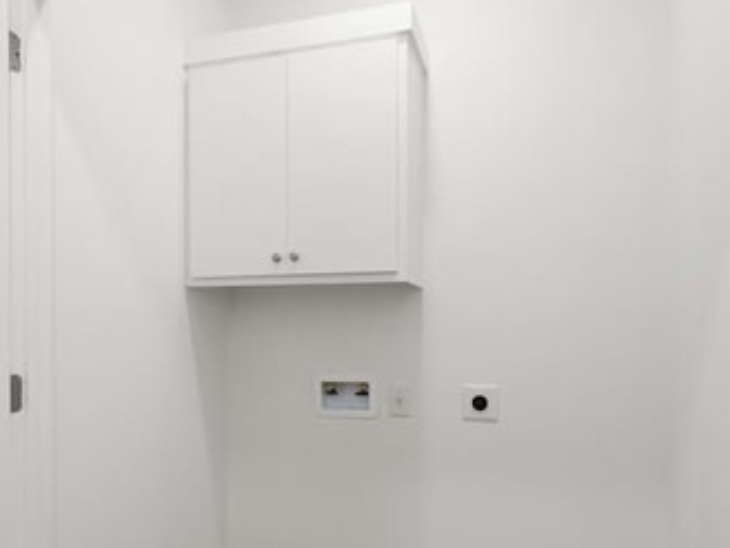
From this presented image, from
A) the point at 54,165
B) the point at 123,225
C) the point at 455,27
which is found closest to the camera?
the point at 54,165

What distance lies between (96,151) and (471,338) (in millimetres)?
1401

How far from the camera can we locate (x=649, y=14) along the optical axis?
6.81 feet

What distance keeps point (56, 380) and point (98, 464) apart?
1.08 ft

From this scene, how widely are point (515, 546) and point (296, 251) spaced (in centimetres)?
133

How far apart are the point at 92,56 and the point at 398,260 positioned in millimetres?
1125

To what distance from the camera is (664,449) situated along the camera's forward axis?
1.92m

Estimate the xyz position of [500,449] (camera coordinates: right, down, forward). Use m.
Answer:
(0.49, 0.65, 2.05)

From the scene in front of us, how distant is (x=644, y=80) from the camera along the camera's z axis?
2058mm

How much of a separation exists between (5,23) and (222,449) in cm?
165

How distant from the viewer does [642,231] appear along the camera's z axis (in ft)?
6.58

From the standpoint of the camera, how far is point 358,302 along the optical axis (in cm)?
224

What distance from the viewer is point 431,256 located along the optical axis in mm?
2199

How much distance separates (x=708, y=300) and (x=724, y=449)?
1.28 feet

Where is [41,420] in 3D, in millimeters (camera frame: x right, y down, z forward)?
(-813, 371, 1379)

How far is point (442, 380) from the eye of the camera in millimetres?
2135

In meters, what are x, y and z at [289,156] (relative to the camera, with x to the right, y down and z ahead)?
(-0.27, -0.40, 2.07)

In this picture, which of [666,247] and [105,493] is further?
[666,247]

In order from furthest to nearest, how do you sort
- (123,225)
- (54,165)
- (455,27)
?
1. (455,27)
2. (123,225)
3. (54,165)

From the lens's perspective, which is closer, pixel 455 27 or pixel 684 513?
pixel 684 513

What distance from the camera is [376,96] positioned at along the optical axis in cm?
202

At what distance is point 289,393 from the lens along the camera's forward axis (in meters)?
2.30

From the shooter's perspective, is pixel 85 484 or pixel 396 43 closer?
pixel 85 484
